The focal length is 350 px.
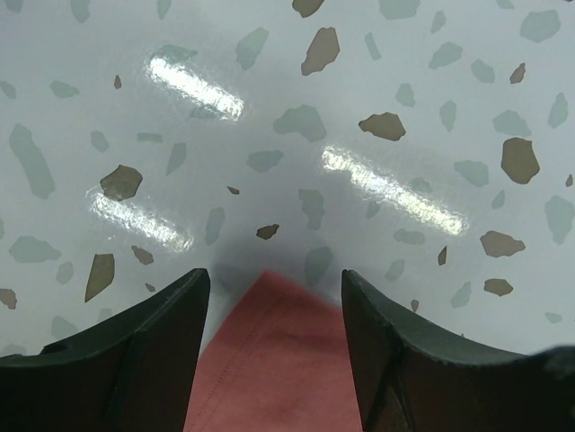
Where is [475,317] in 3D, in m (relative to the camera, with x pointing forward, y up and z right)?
(0.166, -0.047, 0.087)

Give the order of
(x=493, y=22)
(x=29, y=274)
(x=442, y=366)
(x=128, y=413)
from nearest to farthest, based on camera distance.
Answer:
(x=442, y=366) → (x=128, y=413) → (x=493, y=22) → (x=29, y=274)

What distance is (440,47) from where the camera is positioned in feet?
0.464

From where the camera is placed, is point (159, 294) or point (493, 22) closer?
point (159, 294)

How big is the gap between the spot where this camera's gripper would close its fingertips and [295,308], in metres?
0.025

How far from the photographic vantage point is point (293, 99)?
0.477 feet

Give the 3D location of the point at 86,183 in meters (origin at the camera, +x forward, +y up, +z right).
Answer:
(0.152, 0.016, -0.090)

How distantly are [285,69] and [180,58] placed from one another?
0.043m

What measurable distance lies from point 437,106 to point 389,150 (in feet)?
0.087

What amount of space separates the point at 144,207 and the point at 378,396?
121 mm

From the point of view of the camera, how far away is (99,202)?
15.3 centimetres

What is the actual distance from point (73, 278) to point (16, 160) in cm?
5.7

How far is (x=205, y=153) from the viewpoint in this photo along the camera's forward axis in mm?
150

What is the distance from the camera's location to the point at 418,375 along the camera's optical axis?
0.061 m

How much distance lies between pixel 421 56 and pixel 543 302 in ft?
0.416

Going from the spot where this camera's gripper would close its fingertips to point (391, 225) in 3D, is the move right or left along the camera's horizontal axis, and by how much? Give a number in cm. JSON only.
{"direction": "right", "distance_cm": 5.2}

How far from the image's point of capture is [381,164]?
15.1 centimetres

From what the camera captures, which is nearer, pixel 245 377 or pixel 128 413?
pixel 128 413

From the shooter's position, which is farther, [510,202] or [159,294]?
[510,202]

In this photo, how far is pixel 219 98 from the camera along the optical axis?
14.5 centimetres

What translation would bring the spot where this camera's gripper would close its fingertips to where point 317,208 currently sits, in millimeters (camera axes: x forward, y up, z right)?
(6, 29, 19)

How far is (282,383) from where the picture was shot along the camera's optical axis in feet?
0.565

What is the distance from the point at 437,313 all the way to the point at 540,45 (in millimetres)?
122

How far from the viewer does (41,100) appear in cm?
14.5

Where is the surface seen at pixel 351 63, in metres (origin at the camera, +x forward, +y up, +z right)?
(0.143, 0.063, 0.024)

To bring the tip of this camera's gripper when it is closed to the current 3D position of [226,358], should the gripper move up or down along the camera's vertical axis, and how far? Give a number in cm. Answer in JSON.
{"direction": "down", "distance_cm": 4.3}

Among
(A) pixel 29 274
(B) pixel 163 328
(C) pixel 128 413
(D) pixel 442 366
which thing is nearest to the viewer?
(D) pixel 442 366
